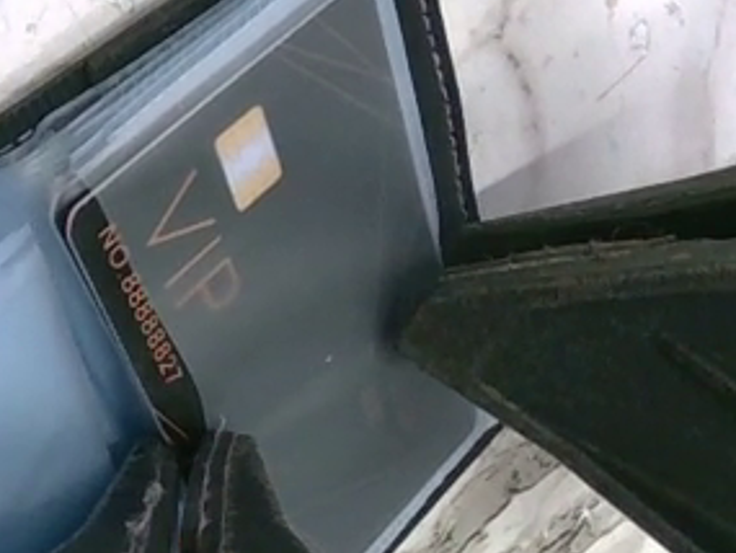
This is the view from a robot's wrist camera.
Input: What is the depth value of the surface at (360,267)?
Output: Roughly 16.4 cm from the viewpoint.
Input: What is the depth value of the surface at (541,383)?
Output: Roughly 16.0 cm from the viewpoint.
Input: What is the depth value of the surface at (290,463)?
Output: Roughly 16.2 cm from the viewpoint.
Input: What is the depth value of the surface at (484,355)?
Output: Roughly 16.0 cm from the viewpoint.
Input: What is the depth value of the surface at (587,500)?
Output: Roughly 25.1 cm from the viewpoint.
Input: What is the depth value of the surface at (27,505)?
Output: Roughly 13.1 cm from the viewpoint.
